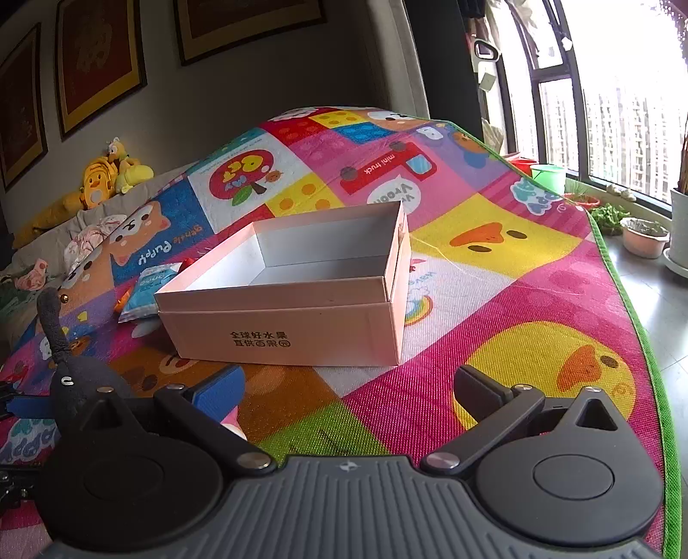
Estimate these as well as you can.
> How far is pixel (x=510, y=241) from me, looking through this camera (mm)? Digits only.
381
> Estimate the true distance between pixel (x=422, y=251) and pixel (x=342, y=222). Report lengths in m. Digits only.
0.105
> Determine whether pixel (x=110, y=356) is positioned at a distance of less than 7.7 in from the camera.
no
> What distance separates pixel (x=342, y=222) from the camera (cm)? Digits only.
37.9
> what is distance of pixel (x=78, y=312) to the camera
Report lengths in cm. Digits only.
38.4
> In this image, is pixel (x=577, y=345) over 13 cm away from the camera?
yes
